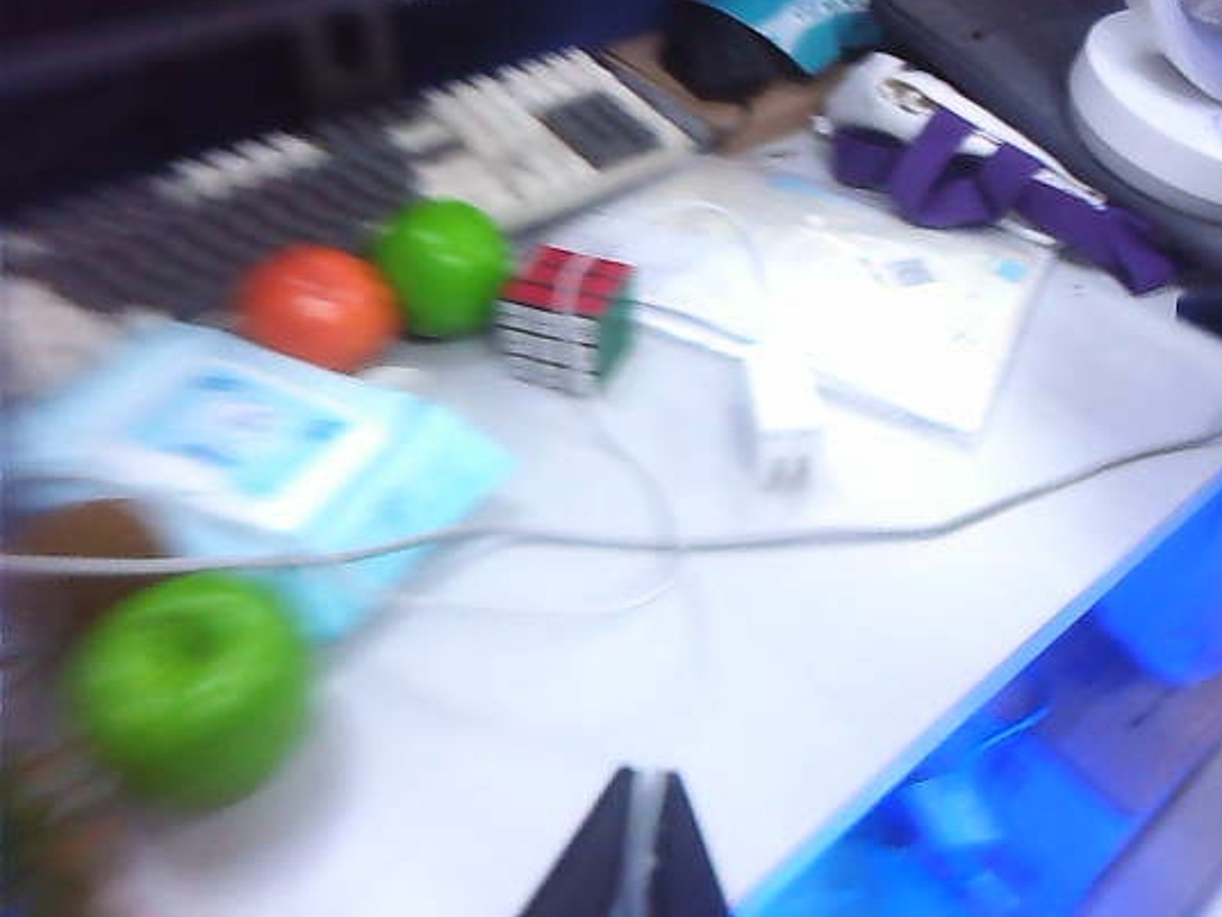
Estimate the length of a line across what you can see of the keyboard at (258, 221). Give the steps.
Real span ≈ 40.7 cm
Edge pixels: (42, 283), (655, 109)
Span in pixels = √((655 - 42)² + (283 - 109)²) = 637 px
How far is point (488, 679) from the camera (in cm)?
45.0
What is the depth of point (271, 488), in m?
0.47
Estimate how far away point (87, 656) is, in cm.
37.7
